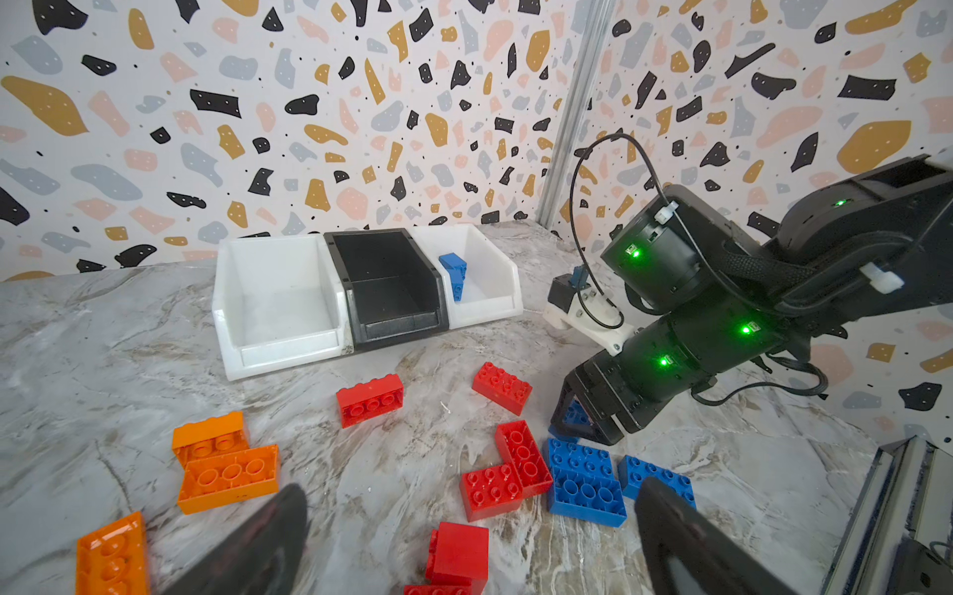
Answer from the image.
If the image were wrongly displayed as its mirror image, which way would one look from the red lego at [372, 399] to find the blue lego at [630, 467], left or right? left
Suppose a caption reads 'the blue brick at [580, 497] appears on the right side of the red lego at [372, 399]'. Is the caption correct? yes
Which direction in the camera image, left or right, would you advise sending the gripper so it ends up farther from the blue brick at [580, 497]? left
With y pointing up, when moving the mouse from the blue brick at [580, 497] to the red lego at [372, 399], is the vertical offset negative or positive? positive
